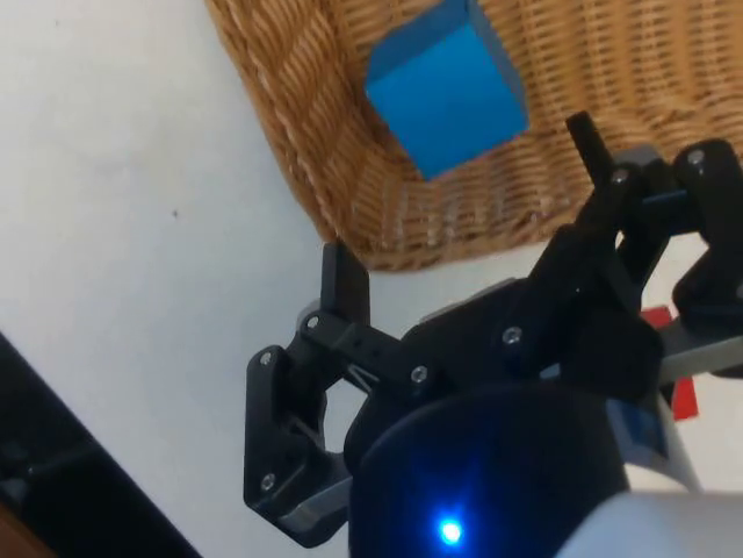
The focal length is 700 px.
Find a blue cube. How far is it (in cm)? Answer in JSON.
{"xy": [445, 87], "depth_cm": 28.1}
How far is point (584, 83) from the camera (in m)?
0.33
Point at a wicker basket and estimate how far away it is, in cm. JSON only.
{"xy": [654, 66], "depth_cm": 32.3}
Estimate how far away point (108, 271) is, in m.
0.44
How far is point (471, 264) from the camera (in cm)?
41.4
